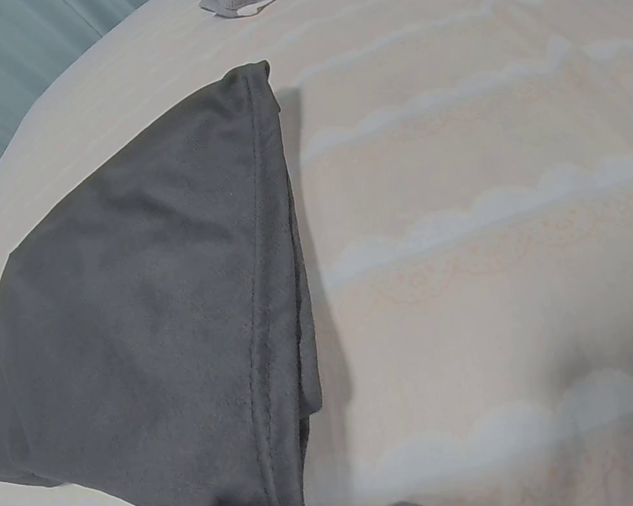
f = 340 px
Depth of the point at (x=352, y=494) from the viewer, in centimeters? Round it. ~9 cm
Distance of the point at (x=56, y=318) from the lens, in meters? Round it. ~0.17 m
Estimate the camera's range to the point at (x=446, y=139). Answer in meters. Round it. ~0.15 m
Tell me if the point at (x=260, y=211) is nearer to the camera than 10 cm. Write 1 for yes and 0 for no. 0
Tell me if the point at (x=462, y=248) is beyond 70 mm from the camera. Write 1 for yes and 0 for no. 1
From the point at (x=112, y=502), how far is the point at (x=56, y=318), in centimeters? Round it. ~12 cm
